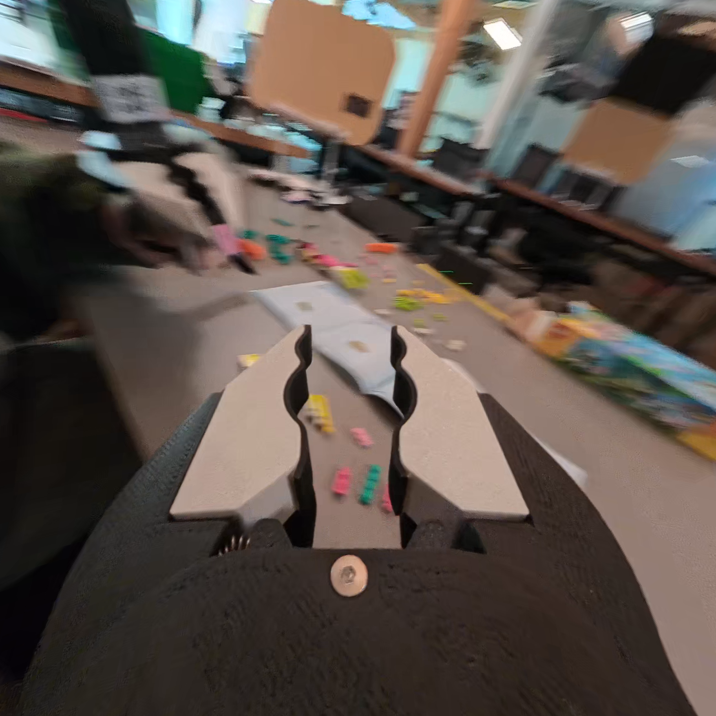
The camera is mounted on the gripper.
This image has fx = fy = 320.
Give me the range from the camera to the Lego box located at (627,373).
About 45.7 cm.
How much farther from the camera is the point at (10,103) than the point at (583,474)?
About 29.1 cm.
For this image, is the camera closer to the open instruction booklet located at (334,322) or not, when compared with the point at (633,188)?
Yes.
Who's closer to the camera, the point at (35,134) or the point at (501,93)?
The point at (35,134).
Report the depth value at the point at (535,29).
About 310.3 cm.
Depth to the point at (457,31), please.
About 244.8 cm.
